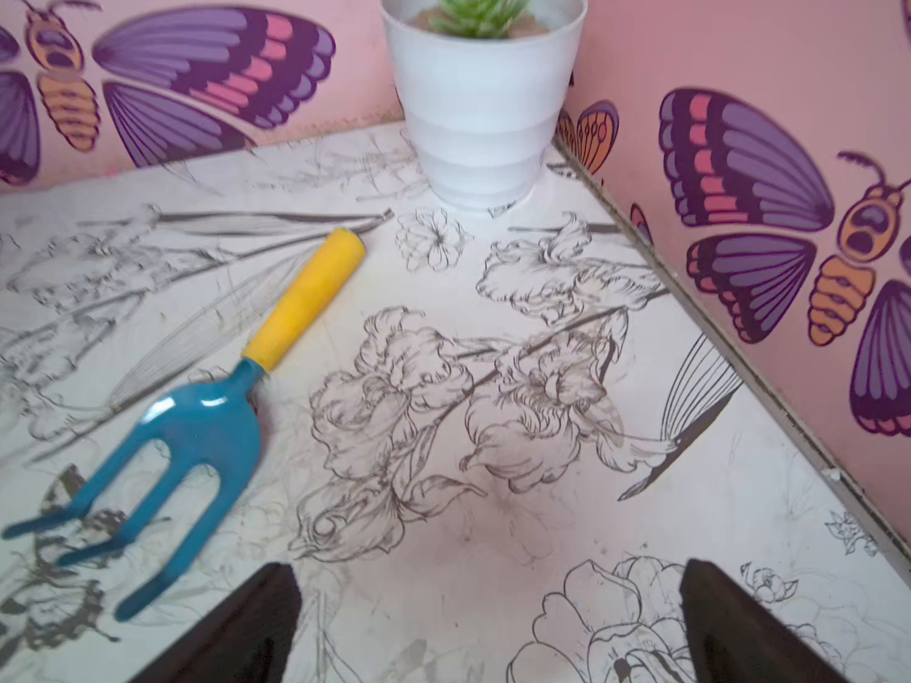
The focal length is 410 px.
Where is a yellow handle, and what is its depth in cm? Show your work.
Position in the image: (328, 270)
Opposite edges: (255, 362), (355, 235)
Span in pixels = √((355 − 255)² + (362 − 235)²) = 162 px
True span ≈ 9.7 cm
Depth = focal length × true span / span in pixels = 410 × 9.7 / 162 = 24.5 cm
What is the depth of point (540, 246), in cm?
30.4
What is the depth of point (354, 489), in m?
0.21
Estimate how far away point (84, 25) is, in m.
0.30
